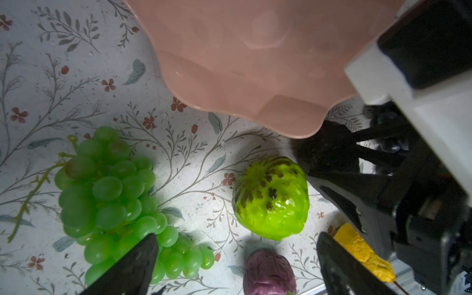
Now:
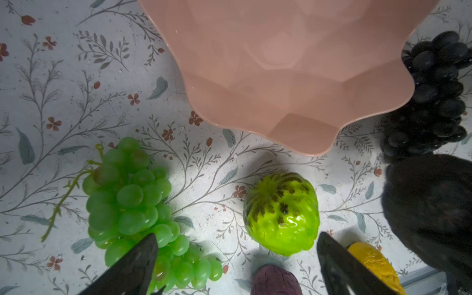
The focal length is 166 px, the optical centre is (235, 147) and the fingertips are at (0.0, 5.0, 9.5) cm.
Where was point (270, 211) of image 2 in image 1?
[258, 197]
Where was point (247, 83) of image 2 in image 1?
[232, 63]
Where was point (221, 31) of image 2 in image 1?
[200, 5]
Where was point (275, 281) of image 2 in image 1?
[267, 265]
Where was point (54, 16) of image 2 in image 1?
out of view
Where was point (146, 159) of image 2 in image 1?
[126, 149]
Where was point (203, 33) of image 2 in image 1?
[179, 7]
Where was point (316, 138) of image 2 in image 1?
[304, 119]
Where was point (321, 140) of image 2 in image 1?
[309, 122]
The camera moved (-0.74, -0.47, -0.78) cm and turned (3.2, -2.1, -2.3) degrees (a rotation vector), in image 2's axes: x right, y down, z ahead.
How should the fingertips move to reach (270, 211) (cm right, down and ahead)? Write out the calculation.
Same point in image 1: (258, 197)
Lens distortion: small
Without the rotation = (258, 197) rotated by (-3.2, 2.1, 2.3) degrees = (262, 209)
Parallax in x = 262 - 270 = -8 px, too small to triangulate
Depth by eye ≈ 14.2 cm
Right of the camera ≈ 3.0 cm
Down from the camera ≈ 5.2 cm
From the fingertips = (right, down, depth) - fingertips = (3.0, 5.2, 14.2) - (0.0, 5.0, 9.5) = (3.0, 0.2, 4.7) cm
Is that point where the fingertips would close? no
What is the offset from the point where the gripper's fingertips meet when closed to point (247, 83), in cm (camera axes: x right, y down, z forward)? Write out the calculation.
Same point in image 1: (232, 63)
Lens distortion: small
Without the rotation = (232, 63) rotated by (-3.2, 2.1, 2.3) degrees = (241, 74)
Parallax in y = 74 - 83 = -9 px, too small to triangulate
Depth by eye ≈ 17.1 cm
Right of the camera ≈ 1.2 cm
Down from the camera ≈ -6.2 cm
From the fingertips = (right, down, depth) - fingertips = (1.2, -6.2, 17.1) - (0.0, 5.0, 9.5) = (1.2, -11.2, 7.6) cm
Is that point where the fingertips would close? no
